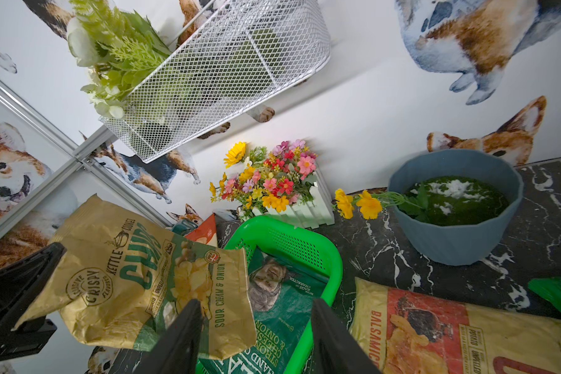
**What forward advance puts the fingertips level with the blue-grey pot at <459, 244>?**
15.7 cm

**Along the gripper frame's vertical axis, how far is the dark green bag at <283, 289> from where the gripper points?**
down 27.4 cm

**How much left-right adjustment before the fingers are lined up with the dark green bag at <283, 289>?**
right 5.1 cm

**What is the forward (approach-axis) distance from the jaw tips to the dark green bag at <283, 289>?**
23.4 cm

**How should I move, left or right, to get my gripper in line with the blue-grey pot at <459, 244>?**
right

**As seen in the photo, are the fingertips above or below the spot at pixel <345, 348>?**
above

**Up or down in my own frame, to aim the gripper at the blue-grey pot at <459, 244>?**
down

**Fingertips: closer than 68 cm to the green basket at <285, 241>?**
yes

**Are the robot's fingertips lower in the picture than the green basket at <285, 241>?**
yes

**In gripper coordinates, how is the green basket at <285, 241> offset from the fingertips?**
right 6.1 cm, down 22.1 cm, forward 31.0 cm

